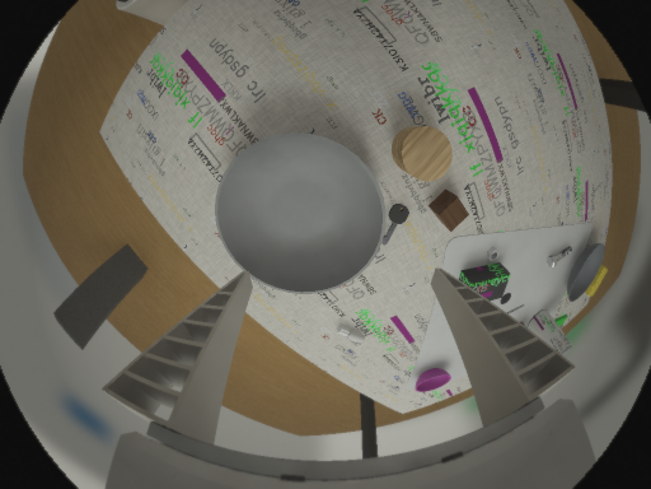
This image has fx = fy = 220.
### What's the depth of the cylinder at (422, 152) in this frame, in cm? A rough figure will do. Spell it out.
fifteen centimetres

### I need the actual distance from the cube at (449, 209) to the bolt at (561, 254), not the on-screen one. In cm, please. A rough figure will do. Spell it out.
thirty centimetres

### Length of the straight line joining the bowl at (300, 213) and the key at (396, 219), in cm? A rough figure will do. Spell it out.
ten centimetres

